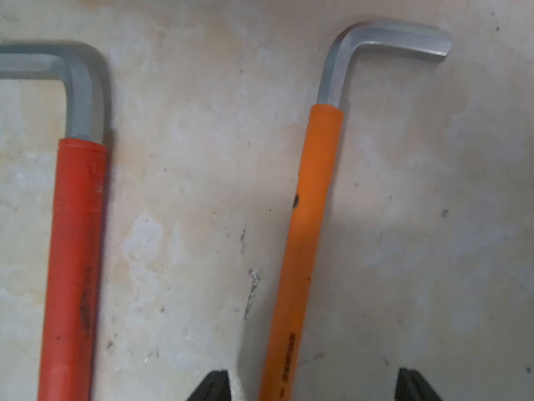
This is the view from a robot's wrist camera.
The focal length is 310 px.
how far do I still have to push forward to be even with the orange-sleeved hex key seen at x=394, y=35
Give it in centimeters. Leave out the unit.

5.7

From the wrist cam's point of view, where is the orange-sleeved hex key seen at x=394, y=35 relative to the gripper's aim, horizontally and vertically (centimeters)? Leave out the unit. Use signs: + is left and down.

[-3.2, -9.2]

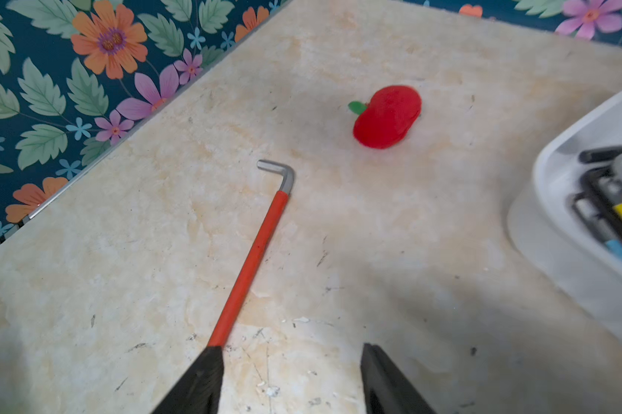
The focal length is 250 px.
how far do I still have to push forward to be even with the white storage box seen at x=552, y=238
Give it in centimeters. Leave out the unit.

8.2

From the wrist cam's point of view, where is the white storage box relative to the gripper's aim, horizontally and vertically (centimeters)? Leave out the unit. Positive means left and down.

[-17.9, -0.2]

